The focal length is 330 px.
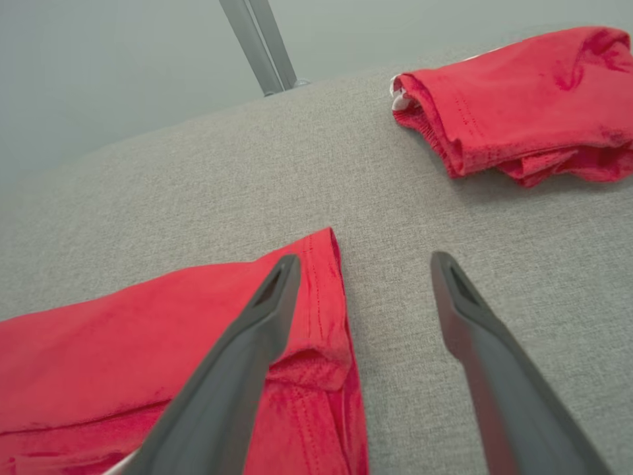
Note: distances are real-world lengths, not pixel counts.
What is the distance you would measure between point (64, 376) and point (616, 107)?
13.32 inches

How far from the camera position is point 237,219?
244 mm

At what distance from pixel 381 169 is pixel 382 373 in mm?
139

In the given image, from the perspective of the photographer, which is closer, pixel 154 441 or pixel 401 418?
pixel 154 441

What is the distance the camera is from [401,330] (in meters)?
0.163

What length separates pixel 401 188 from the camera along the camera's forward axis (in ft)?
0.711

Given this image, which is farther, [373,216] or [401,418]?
[373,216]

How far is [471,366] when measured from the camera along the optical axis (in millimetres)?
72

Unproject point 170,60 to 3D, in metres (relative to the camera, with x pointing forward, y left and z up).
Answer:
(0.613, 0.265, 0.322)

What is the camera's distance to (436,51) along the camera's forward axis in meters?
0.342

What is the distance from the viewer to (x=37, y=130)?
720 mm

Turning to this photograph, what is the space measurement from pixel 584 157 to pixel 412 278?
116mm

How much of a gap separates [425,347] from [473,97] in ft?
0.470

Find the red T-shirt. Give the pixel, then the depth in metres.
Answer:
[96, 343], 0.200 metres

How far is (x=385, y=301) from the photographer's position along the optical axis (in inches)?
6.86

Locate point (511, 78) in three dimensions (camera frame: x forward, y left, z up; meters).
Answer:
(0.194, -0.124, 0.102)

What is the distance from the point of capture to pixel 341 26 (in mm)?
565
